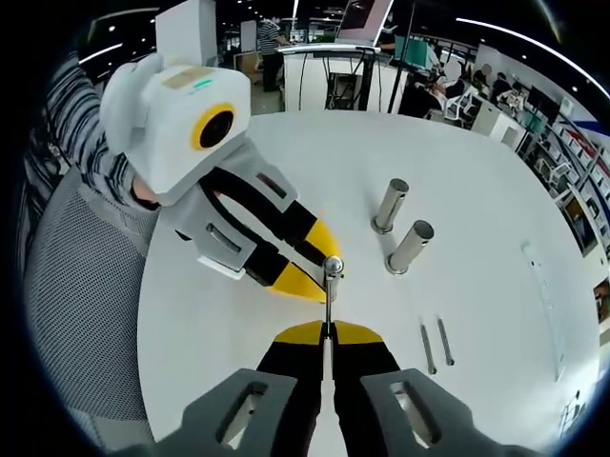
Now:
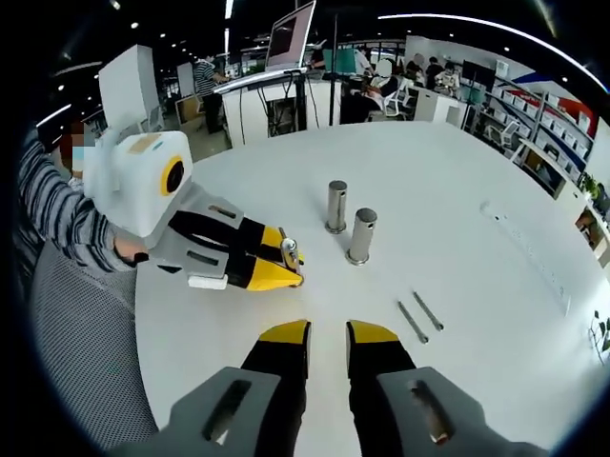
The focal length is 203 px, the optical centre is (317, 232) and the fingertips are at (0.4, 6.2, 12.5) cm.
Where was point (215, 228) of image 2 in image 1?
[256, 203]
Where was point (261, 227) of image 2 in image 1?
[312, 219]
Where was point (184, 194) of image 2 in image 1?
[231, 150]
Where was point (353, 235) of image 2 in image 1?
[400, 243]
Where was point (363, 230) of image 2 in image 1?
[414, 244]
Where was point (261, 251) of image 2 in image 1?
[300, 248]
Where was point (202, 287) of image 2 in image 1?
[217, 270]
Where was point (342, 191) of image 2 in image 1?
[402, 193]
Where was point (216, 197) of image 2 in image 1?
[269, 164]
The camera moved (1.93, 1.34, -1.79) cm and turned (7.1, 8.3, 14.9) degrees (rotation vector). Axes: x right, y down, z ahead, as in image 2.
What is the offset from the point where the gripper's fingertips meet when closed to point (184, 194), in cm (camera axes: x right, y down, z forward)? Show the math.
Same point in image 1: (231, 150)
Lens distortion: too large to triangulate
Estimated depth ≈ 14.2 cm
Right of the camera ≈ -11.2 cm
Down from the camera ≈ -3.2 cm
Offset = (right, down, depth) − fingertips = (-11.2, -3.2, 14.2) − (0.4, 6.2, 12.5) = (-11.6, -9.4, 1.7) cm
Between the fingers? no
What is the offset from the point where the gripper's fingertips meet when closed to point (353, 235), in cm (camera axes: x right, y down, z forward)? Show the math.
Same point in image 1: (400, 243)
Lens distortion: too large to triangulate
Estimated depth ≈ 19.9 cm
Right of the camera = (x − centre x) × depth ÷ focal length = (353 − 317) × 19.9 ÷ 203 = 3.5 cm
Down from the camera = (y − centre y) × depth ÷ focal length = (235 − 232) × 19.9 ÷ 203 = 0.3 cm
Offset = (right, down, depth) − fingertips = (3.5, 0.3, 19.9) − (0.4, 6.2, 12.5) = (3.1, -5.9, 7.4) cm
Between the fingers? no
